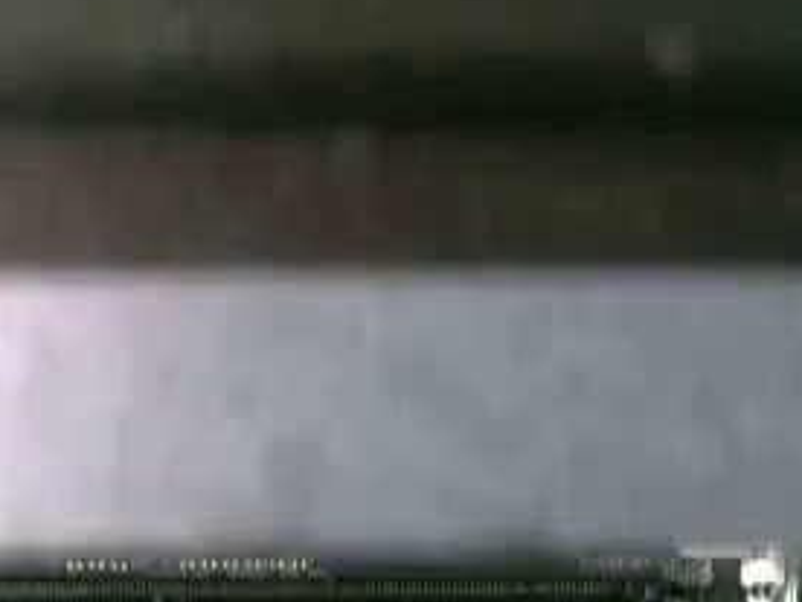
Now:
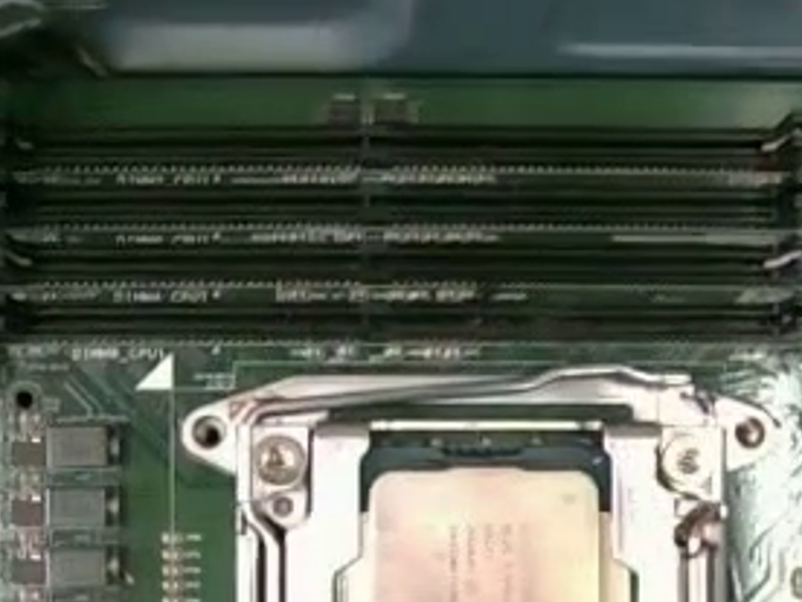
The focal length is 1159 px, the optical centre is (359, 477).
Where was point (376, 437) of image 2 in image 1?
out of view
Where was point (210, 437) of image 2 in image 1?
out of view
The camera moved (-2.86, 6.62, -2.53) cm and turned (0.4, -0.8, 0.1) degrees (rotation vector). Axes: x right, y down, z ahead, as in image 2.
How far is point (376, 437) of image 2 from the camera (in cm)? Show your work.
Match in image 1: out of view, so can't triangulate
Depth by eye ≈ 19.6 cm
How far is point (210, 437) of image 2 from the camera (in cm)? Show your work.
Match in image 1: out of view, so can't triangulate
Depth by eye ≈ 20.3 cm
